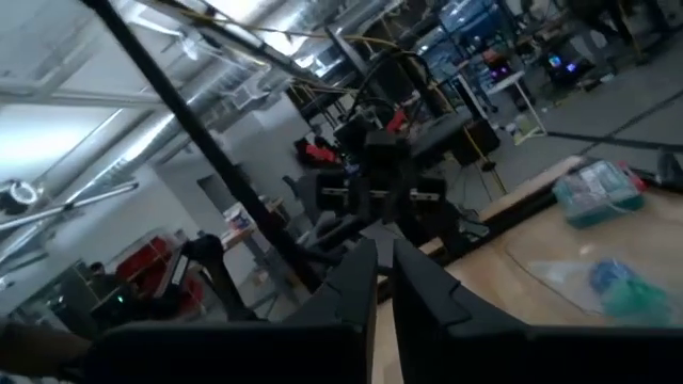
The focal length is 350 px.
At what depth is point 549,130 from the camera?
3.50 m

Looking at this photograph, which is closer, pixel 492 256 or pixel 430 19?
pixel 492 256

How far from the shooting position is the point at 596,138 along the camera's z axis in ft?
8.94

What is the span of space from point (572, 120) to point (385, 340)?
3.54m

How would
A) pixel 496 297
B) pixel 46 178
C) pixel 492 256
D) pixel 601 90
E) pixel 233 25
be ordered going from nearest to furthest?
pixel 496 297
pixel 492 256
pixel 233 25
pixel 601 90
pixel 46 178

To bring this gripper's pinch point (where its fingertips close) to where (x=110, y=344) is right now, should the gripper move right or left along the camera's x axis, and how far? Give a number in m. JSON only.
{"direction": "left", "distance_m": 0.035}

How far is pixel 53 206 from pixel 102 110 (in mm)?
1473

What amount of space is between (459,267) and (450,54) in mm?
4216

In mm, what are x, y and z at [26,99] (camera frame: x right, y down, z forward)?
(-2507, -739, 2698)

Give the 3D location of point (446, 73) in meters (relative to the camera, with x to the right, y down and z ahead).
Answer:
(1.310, -1.551, 4.444)

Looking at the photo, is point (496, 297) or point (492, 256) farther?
point (492, 256)

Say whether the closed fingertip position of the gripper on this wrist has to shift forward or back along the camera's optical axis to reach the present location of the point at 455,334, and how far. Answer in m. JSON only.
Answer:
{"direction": "back", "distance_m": 0.052}

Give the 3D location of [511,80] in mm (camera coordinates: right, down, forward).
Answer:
(1936, -1312, 3994)

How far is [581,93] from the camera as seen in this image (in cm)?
390.8

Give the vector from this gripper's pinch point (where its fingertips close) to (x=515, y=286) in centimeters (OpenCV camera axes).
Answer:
(30.6, 15.3, 52.9)

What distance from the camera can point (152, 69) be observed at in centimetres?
78.3

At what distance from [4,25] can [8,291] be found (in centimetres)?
365.9

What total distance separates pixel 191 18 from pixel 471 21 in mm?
3436

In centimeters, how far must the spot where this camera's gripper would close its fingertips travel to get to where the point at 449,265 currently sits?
79.1

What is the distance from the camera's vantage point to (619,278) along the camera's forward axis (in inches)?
17.09

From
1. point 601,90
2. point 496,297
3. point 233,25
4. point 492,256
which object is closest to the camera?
point 496,297

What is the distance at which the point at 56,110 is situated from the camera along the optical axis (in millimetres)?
3244

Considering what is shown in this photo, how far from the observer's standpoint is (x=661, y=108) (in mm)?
2494

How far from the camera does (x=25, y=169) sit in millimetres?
3637

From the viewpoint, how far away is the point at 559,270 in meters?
0.60

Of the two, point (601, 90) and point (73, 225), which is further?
point (73, 225)

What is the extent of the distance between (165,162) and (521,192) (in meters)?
4.65
